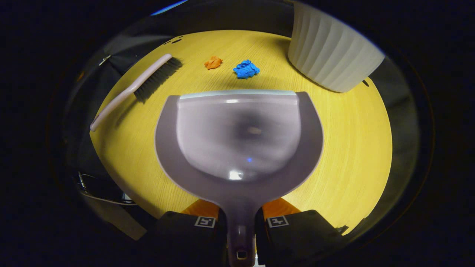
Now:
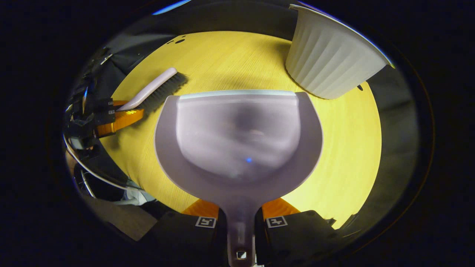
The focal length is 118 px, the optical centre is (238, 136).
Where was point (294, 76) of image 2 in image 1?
[298, 67]
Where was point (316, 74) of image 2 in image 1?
[322, 65]
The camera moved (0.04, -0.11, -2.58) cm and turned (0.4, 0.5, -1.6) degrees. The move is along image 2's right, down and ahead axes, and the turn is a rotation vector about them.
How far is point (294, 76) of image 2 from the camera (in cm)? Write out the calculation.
Same point in image 1: (298, 67)
Lens distortion: too large to triangulate
Depth by eye ≈ 22.3 cm
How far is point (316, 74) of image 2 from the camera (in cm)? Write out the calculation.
Same point in image 1: (322, 65)
Lens distortion: too large to triangulate
Depth by eye ≈ 15.2 cm
